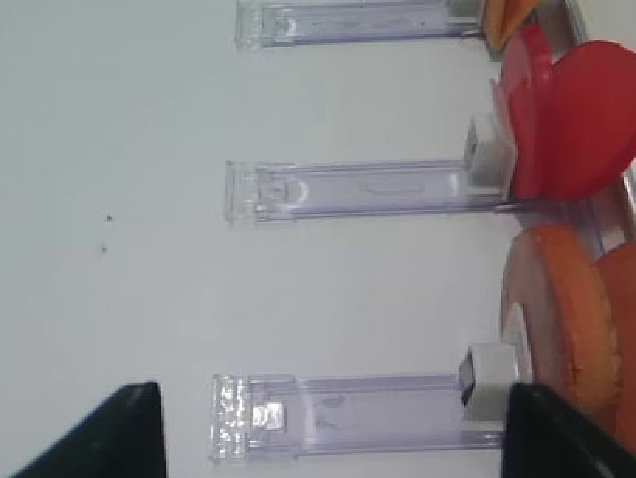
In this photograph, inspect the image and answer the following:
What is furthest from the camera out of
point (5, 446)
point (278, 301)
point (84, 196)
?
point (84, 196)

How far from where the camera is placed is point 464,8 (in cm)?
46.9

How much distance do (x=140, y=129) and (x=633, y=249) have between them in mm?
275

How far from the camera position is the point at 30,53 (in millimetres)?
486

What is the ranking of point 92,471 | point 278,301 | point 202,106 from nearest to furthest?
point 92,471
point 278,301
point 202,106

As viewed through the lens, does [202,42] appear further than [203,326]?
Yes

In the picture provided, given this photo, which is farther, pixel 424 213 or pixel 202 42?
pixel 202 42

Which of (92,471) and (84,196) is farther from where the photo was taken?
(84,196)

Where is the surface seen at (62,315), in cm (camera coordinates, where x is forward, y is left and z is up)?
(37.1, 12.3, -3.7)

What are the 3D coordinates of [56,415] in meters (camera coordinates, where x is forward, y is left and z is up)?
(0.341, 0.116, -0.078)

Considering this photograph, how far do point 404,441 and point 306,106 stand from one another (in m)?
0.210

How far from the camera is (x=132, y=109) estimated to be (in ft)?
1.486

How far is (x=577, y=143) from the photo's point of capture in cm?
35.6

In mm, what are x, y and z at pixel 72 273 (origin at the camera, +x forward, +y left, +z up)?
(384, 123, -18)

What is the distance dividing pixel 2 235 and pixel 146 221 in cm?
7.5

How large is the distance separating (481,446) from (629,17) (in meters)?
0.304

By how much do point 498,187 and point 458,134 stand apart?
53 mm

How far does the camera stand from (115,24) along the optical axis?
501mm

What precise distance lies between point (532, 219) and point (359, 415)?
0.142m

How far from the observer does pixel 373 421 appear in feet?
1.089

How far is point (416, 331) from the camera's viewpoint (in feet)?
1.173

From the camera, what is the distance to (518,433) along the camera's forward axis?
0.108 metres

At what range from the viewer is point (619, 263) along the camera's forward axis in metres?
0.311
